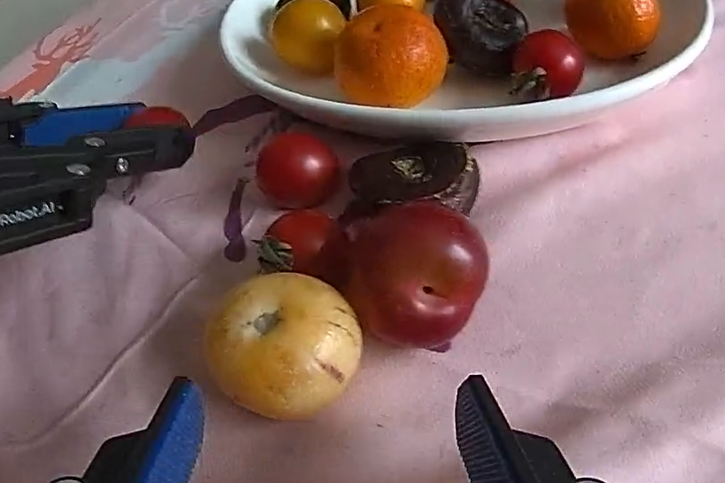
Knock the yellow fruit at (282, 345) into the dark red plum at (417, 273): which way does the dark red plum at (417, 273) go on camera, right or left?
right
Assuming the lens faces south, is the dark red plum at (417, 273) east or west of the yellow fruit at (282, 345)?
west
